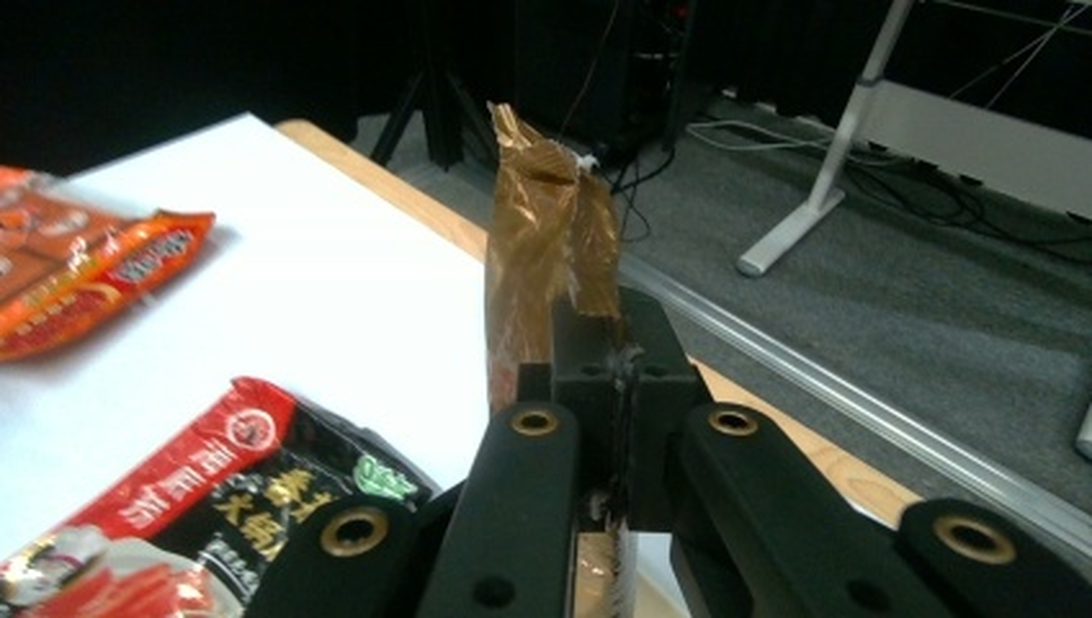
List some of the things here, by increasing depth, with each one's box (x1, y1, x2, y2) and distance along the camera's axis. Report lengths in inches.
red and black food packet: [0, 379, 438, 618], 11.6 in
orange snack bag: [0, 167, 214, 363], 17.7 in
white metal stand: [737, 0, 912, 276], 60.2 in
black tripod stand: [371, 0, 497, 170], 63.8 in

